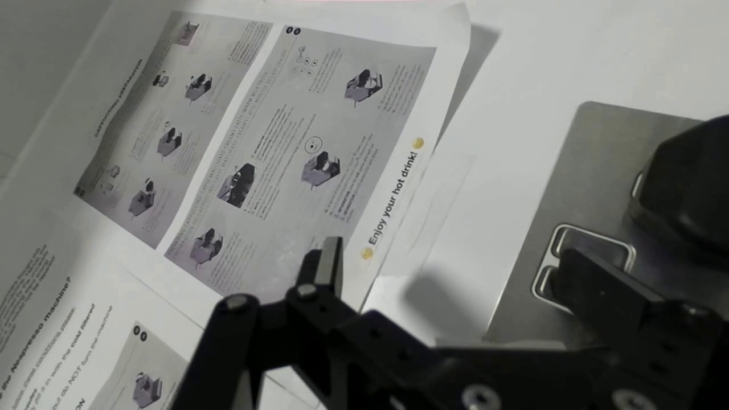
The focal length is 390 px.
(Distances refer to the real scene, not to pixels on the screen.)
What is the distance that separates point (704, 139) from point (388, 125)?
0.132 metres

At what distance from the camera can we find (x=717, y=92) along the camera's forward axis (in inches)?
6.24

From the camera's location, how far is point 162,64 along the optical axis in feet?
1.039

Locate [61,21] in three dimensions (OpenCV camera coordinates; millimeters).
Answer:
(-272, -167, 357)

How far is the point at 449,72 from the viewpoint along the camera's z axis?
20.9cm

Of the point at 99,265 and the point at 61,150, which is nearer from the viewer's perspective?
the point at 99,265

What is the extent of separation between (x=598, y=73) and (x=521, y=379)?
159mm

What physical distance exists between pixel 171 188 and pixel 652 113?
0.898 ft

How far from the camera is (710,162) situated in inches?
5.10

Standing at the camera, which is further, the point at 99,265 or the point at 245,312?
the point at 99,265

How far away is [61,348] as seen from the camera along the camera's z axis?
0.262 m

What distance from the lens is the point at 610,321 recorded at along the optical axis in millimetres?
122

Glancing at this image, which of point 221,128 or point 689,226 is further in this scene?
point 221,128

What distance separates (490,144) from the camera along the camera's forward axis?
18.9cm

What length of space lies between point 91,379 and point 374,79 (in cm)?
25.4

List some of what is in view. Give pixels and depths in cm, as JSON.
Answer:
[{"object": "black plug", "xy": [689, 182], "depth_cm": 13.2}, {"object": "grey metal wall plate", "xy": [598, 154], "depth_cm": 16.9}]

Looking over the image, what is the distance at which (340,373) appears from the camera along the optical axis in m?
0.096

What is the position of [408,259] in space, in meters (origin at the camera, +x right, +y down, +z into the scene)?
(0.024, 0.027, 0.188)
